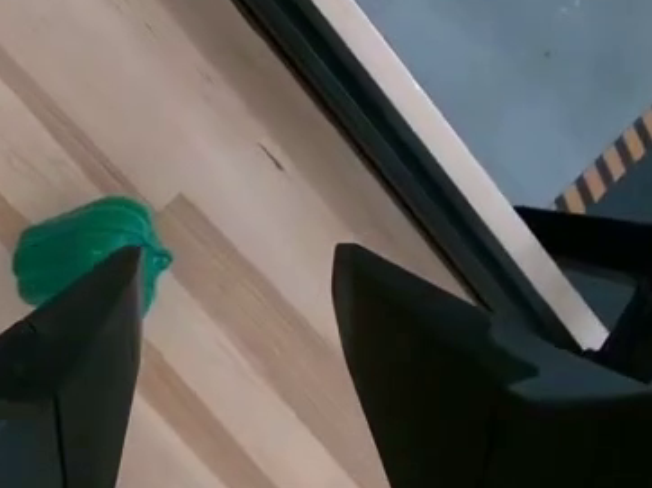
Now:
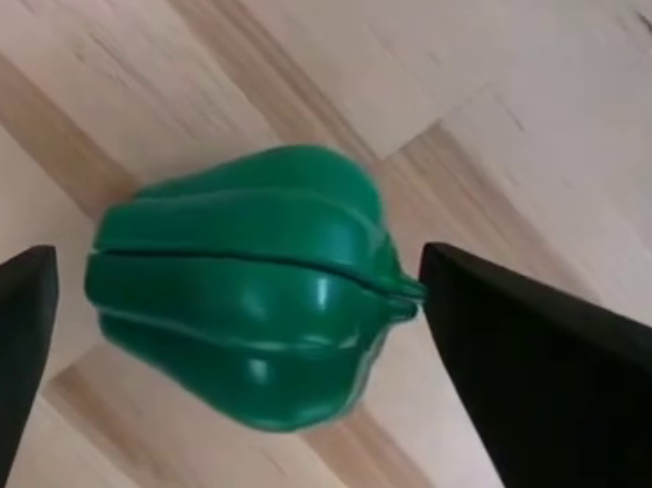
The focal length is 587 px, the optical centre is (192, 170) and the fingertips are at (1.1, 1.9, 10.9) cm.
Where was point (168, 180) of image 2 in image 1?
[46, 219]
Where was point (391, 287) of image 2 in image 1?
[158, 248]
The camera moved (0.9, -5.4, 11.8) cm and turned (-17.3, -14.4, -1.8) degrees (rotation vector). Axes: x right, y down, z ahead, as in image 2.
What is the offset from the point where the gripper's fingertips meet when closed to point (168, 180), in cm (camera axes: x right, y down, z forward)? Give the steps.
Same point in image 1: (46, 219)
Lens distortion: small
Corrected for the turn = (46, 219) rotated by (17.3, 14.4, 1.8) degrees = (197, 38)
Disparity in y = 38 - 180 = -142 px
Pixels from centre = 38 - 170 = -132 px
Depth = (focal length × move down - pixels from centre × move ahead) / disparity = (587 × (-5.4) - (-132) × 11.8) / (-142) = (-3169.8 - (-1557.6)) / (-142) = -1612.2 / (-142) = 11.4 cm
Right of the camera = (x - centre x) × depth / focal length = (168 - 192) × 11.4 / 587 = -0.5 cm
Down from the camera = (y - centre y) × depth / focal length = (180 - 170) × 11.4 / 587 = 0.2 cm
From the fingertips = (right, down, depth) - fingertips = (-0.5, 0.2, 11.4) - (1.1, 1.9, 10.9) = (-1.6, -1.7, 0.5) cm
Between the fingers? maybe
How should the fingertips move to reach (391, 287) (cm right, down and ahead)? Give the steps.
Same point in image 1: (158, 248)
Lens distortion: small
Corrected for the turn = (158, 248) rotated by (17.3, 14.4, 1.8) degrees = (309, 69)
Disparity in y = 69 - 287 = -218 px
Pixels from centre = 69 - 170 = -101 px
Depth = (focal length × move down - pixels from centre × move ahead) / disparity = (587 × (-5.4) - (-101) × 11.8) / (-218) = (-3169.8 - (-1191.8)) / (-218) = -1978 / (-218) = 9.1 cm
Right of the camera = (x - centre x) × depth / focal length = (391 - 192) × 9.1 / 587 = 3.1 cm
Down from the camera = (y - centre y) × depth / focal length = (287 - 170) × 9.1 / 587 = 1.8 cm
From the fingertips = (right, down, depth) - fingertips = (3.1, 1.8, 9.1) - (1.1, 1.9, 10.9) = (2.0, -0.1, -1.8) cm
Between the fingers? maybe
